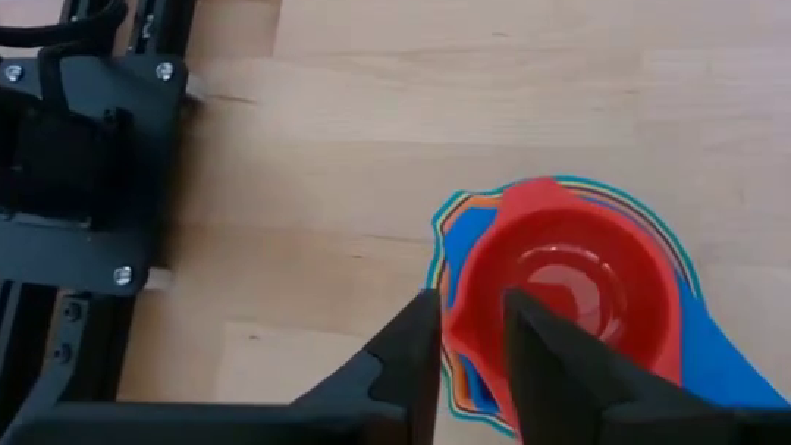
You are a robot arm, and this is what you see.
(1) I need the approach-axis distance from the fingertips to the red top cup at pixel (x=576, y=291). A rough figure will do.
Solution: 0.03 m
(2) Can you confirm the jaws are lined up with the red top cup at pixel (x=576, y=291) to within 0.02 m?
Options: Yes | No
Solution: No
